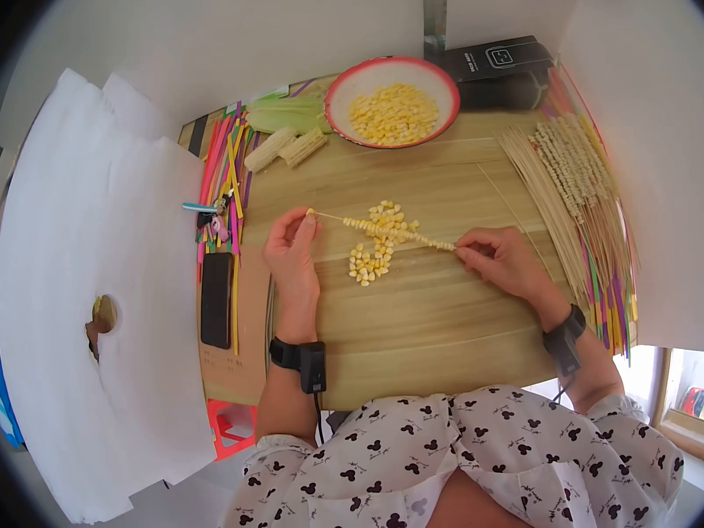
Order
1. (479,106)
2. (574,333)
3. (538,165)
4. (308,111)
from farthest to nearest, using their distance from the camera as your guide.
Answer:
1. (308,111)
2. (479,106)
3. (538,165)
4. (574,333)

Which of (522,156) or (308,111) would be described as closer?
(522,156)

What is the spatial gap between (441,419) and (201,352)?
16.16 inches

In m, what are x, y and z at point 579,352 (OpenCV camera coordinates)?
(0.284, 0.114, 0.234)

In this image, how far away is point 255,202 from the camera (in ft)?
1.446

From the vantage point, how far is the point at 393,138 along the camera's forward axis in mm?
387

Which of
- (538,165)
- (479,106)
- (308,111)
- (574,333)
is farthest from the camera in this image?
(308,111)

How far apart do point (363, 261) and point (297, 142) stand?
22.4 cm

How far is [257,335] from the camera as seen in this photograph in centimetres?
39.1

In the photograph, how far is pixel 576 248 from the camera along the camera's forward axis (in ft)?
1.023

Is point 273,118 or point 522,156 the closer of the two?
point 522,156

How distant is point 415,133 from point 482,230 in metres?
0.189

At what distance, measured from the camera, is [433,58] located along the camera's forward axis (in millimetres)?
385

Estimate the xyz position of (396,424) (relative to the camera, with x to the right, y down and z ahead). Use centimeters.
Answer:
(4.4, 17.2, 24.9)

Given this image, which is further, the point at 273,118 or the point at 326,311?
the point at 273,118

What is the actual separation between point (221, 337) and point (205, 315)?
5.2 cm

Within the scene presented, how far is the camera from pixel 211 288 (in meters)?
0.420

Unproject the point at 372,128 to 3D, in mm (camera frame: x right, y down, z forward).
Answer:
(30, -219, 396)

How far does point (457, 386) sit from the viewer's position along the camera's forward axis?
0.323 metres

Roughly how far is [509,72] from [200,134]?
63.9 centimetres

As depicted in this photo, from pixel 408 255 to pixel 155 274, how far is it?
39.8 centimetres

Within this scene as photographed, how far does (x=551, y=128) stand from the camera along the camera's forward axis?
325 mm

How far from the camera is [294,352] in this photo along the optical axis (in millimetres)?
322
